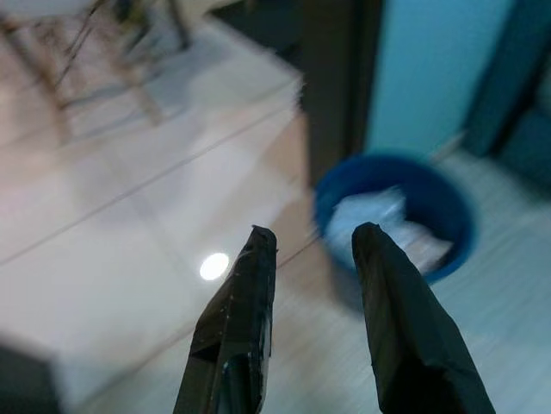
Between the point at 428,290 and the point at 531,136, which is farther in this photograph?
the point at 531,136

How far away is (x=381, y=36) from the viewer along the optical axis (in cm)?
49.8

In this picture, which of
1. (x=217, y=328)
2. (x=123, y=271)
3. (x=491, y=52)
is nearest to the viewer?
(x=217, y=328)

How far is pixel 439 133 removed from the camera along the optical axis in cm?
83.9

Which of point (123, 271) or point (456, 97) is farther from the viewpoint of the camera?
point (123, 271)

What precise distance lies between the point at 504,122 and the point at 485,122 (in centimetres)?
3.9

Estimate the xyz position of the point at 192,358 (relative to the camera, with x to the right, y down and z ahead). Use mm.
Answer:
(-17, 30, 69)

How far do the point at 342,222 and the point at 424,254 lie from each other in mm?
167

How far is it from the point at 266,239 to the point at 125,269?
0.894 metres

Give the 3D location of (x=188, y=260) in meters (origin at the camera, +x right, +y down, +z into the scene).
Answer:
(-0.230, 0.133, 0.889)

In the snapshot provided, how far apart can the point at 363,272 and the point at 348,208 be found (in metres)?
0.625

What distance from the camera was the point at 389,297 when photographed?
0.074 meters

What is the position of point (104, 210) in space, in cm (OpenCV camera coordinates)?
(-50.0, 1.0, 100.6)

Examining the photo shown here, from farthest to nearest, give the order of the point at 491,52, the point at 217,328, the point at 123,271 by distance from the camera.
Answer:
the point at 123,271 > the point at 491,52 > the point at 217,328

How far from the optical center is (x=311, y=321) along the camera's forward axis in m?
0.757

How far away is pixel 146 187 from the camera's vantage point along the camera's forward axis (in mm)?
1048

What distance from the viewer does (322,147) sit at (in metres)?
0.803

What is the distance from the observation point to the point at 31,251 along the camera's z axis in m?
0.940

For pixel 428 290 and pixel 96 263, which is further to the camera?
pixel 96 263

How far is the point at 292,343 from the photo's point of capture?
73.6 cm

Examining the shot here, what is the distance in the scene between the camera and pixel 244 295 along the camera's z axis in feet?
0.233

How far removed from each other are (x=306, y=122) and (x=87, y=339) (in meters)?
0.705
